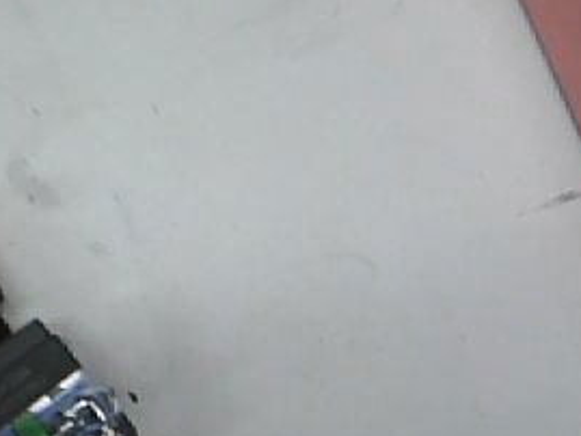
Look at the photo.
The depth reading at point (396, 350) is 28 centimetres.
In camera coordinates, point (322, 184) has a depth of 28 centimetres.
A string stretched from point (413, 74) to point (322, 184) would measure 4 centimetres.
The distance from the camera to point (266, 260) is 27 centimetres.
